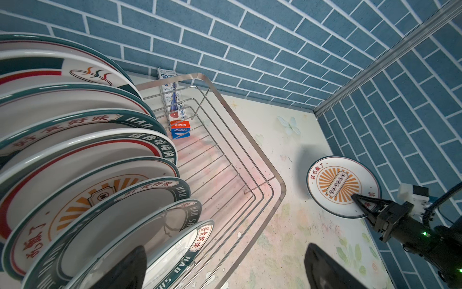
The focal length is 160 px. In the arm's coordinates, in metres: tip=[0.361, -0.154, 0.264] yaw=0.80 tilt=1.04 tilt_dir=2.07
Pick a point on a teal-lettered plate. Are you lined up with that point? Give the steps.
Teal-lettered plate: at (37, 136)
Going straight down, the gripper lands at: (160, 255)
Gap right in the picture ≈ -0.133 m
Gap up in the picture ≈ 0.078 m
Picture right, in the arm's axes = (cos(yaw), sin(yaw)) = (cos(0.80), sin(0.80)) = (0.697, 0.717)
Picture up, in the arm's axes = (-sin(yaw), cos(yaw)) = (-0.717, 0.697)
Move = gap right × picture right + gap up × picture up = -0.133 × (0.697, 0.717) + 0.078 × (-0.717, 0.697) = (-0.149, -0.041) m
Target = tip + move = (0.361, -0.154) + (-0.149, -0.041) = (0.212, -0.195) m
Distance to move = √((-0.149)² + (-0.041)²) = 0.155 m
Lined up (within 0.02 m)? 0.155 ≥ 0.02, so no
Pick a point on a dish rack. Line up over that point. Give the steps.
Dish rack: at (234, 181)
Going straight down, the gripper lands at: (160, 255)
Gap right in the picture ≈ 0.158 m
Gap up in the picture ≈ 0.155 m
Picture right, in the arm's axes = (cos(yaw), sin(yaw)) = (cos(0.80), sin(0.80)) = (0.697, 0.717)
Picture up, in the arm's axes = (-sin(yaw), cos(yaw)) = (-0.717, 0.697)
Move = gap right × picture right + gap up × picture up = 0.158 × (0.697, 0.717) + 0.155 × (-0.717, 0.697) = (-0.001, 0.221) m
Target = tip + move = (0.361, -0.154) + (-0.001, 0.221) = (0.360, 0.067) m
Distance to move = √((-0.001)² + 0.221²) = 0.221 m
Lined up before the move (within 0.02 m)? 0.221 ≥ 0.02, so no
